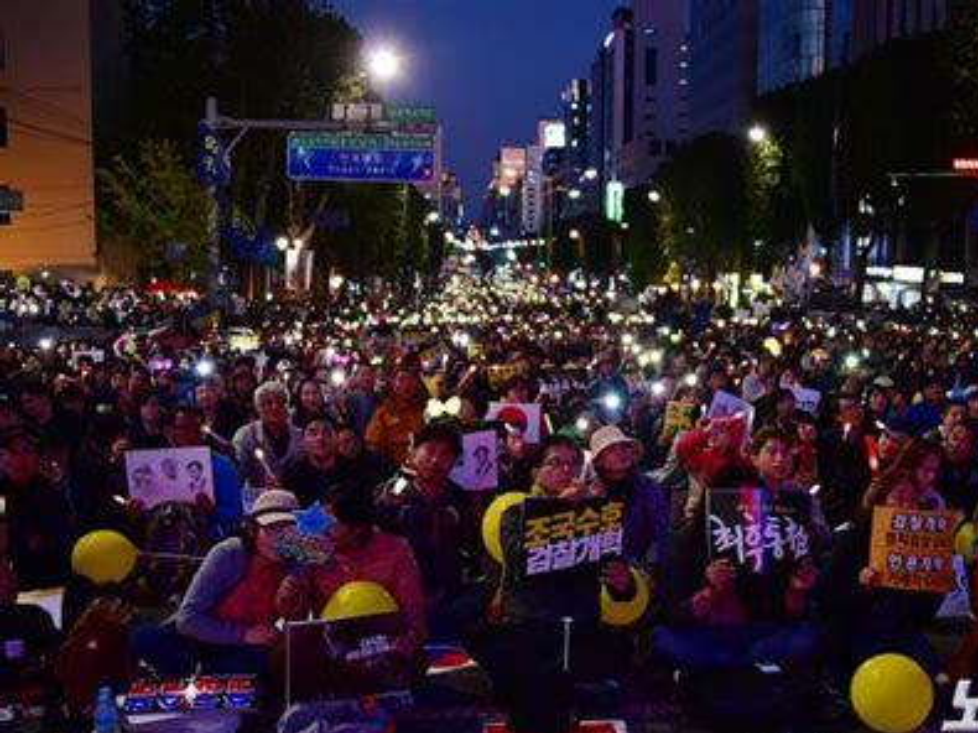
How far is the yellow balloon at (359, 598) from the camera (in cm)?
718.4
